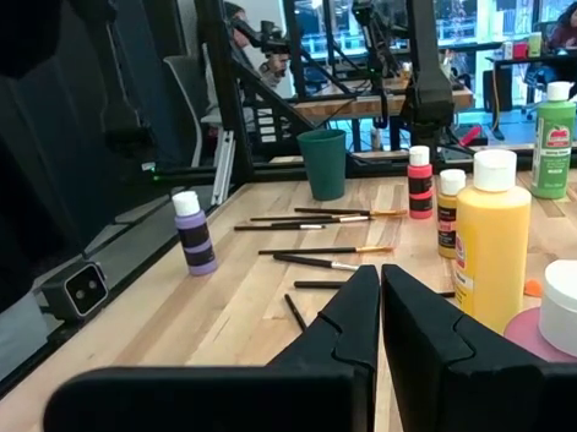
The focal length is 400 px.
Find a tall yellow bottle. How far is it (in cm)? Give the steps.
Pixel: (493, 202)
Edges: (455, 240), (526, 243)
Size in pixels = sqrt((526 - 455)**2 + (243 - 240)**2) = 71 px
Physical size ~ 4.7 cm
Depth = focal length * physical size / size in pixels = 400 * 4.7 / 71 = 26.5 cm
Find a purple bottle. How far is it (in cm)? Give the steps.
Pixel: (191, 218)
Edges: (183, 193), (204, 273)
Size in pixels = sqrt((204 - 183)**2 + (273 - 193)**2) = 83 px
Physical size ~ 10.1 cm
Depth = focal length * physical size / size in pixels = 400 * 10.1 / 83 = 48.7 cm
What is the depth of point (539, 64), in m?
3.647
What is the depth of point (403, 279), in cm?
9.4
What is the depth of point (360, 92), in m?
1.874
